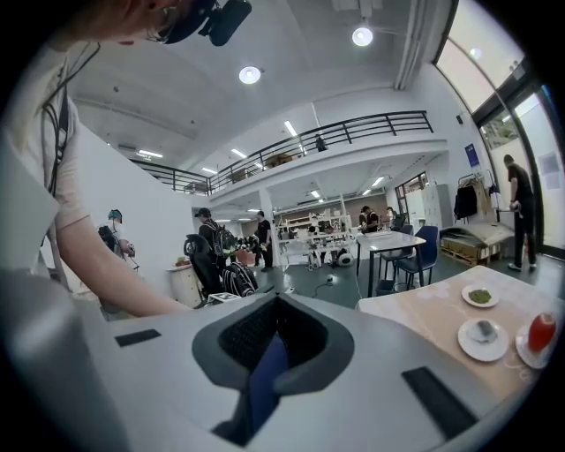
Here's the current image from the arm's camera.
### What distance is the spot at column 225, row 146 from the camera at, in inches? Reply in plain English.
The distance from the camera to the spot at column 225, row 146 is 199.6 in.

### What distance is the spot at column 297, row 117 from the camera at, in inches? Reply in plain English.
The distance from the camera to the spot at column 297, row 117 is 157.9 in.

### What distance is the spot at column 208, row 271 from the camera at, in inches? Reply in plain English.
The distance from the camera to the spot at column 208, row 271 is 30.5 in.

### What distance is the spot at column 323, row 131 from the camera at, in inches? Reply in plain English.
The distance from the camera to the spot at column 323, row 131 is 128.8 in.

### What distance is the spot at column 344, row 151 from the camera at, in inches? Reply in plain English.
The distance from the camera to the spot at column 344, row 151 is 104.4 in.

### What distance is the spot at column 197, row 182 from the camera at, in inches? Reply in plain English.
The distance from the camera to the spot at column 197, row 182 is 175.5 in.

